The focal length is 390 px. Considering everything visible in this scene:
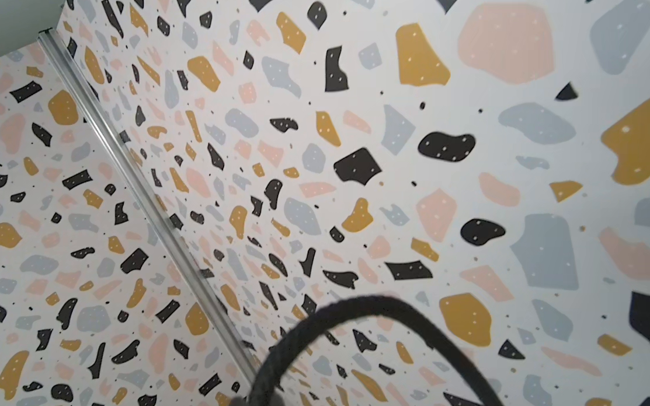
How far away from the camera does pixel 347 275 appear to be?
53.7 cm

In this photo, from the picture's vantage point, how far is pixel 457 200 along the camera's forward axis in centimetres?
38.4

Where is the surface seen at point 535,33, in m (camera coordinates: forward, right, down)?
(0.286, 0.135, -0.105)

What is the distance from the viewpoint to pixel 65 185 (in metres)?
0.701

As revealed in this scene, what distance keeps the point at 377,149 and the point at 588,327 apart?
0.222 meters

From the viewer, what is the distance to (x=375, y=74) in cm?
36.8

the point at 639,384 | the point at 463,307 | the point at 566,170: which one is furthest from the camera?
the point at 463,307

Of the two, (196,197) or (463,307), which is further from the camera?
(196,197)

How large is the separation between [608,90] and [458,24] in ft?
0.331

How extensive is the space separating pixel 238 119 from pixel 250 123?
2.1 centimetres

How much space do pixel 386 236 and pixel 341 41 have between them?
20.3 cm

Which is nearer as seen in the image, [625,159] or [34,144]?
[625,159]

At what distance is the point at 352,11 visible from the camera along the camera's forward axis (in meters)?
0.351

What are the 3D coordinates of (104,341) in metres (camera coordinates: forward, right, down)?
(0.721, -0.437, 0.258)

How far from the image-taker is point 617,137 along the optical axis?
11.44 inches

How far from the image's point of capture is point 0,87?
2.109 feet

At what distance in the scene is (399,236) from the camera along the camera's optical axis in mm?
446

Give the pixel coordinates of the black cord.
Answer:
(364, 300)
